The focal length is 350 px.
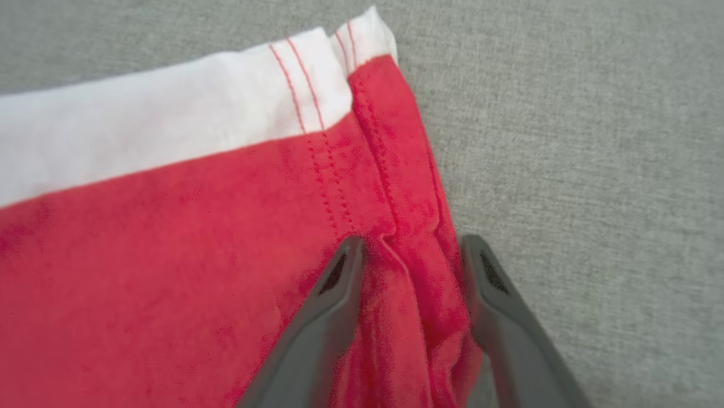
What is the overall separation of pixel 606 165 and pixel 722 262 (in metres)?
0.042

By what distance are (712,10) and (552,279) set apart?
0.119 meters

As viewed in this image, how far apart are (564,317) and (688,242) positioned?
43mm

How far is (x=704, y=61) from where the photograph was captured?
106 mm

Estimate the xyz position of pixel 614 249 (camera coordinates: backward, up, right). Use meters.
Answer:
(-0.092, -0.013, 0.071)

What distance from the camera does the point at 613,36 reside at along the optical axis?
0.112 meters

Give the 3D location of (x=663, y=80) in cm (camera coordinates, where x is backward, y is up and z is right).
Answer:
(-10.5, 4.0, 9.7)

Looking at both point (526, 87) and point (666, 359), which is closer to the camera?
point (666, 359)

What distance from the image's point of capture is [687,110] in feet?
0.331

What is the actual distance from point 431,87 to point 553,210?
0.054 m

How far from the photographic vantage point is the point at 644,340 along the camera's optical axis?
0.086 m

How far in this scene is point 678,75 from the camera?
105 millimetres

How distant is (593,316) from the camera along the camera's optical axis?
8.9 cm

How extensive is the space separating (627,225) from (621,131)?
30mm

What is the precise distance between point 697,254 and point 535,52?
79mm

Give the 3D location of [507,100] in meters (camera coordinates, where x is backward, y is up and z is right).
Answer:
(-0.109, 0.033, 0.046)

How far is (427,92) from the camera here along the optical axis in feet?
0.371

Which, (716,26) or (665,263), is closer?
(665,263)

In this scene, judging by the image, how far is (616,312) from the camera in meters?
0.088

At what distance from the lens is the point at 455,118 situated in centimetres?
11.0
